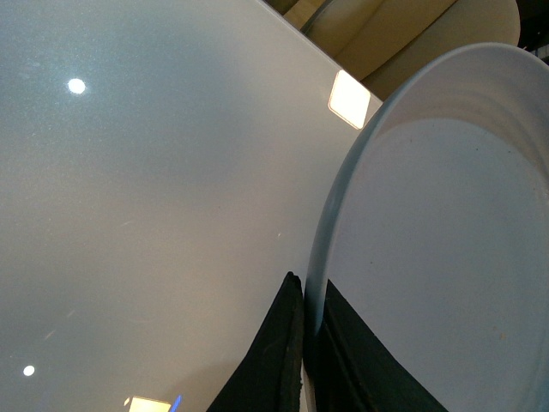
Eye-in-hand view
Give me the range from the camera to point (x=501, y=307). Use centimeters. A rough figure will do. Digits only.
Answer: 17
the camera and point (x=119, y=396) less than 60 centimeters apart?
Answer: Yes
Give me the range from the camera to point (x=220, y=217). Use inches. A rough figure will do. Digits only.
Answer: 16
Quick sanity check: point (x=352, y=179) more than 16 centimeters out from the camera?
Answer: No
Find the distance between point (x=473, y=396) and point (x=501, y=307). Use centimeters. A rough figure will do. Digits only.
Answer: 4
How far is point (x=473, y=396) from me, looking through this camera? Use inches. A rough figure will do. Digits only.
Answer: 6
